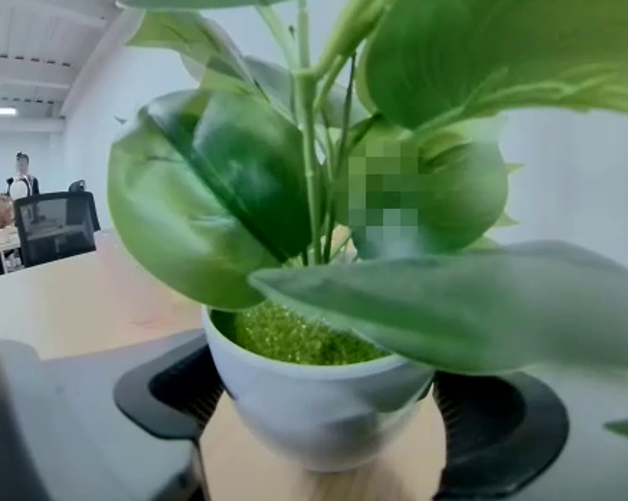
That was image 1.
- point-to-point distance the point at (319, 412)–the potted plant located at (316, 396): 0.4 inches
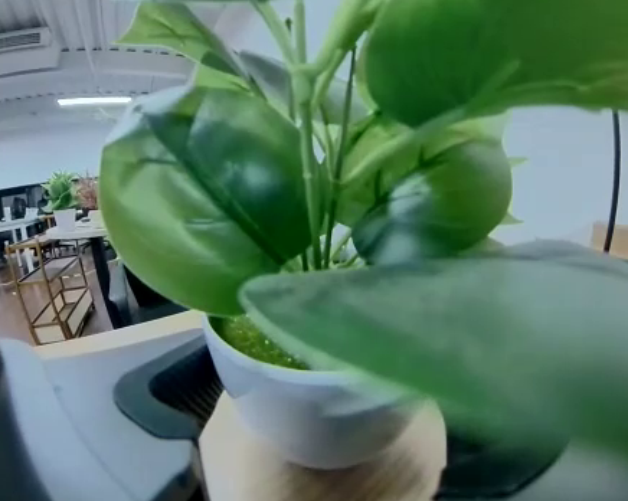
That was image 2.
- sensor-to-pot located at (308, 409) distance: 3.0 inches
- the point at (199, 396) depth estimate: 3.7 inches
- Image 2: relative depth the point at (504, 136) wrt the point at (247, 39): -30.5 inches
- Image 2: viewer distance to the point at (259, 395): 3.1 inches
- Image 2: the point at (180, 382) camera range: 3.3 inches
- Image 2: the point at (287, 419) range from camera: 3.2 inches
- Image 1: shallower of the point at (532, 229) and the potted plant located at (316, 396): the potted plant located at (316, 396)
